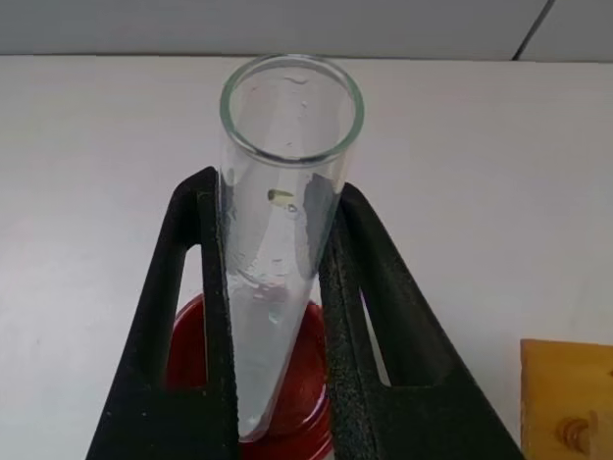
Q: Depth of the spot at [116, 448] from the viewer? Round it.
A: 7cm
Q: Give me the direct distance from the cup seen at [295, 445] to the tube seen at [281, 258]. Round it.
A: 17cm
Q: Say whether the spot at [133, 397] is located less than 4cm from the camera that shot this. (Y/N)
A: N
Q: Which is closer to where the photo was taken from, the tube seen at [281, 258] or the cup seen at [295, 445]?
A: The tube
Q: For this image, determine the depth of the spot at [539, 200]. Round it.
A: 37cm
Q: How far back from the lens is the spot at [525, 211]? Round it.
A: 37cm
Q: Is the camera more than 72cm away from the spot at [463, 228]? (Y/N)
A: N
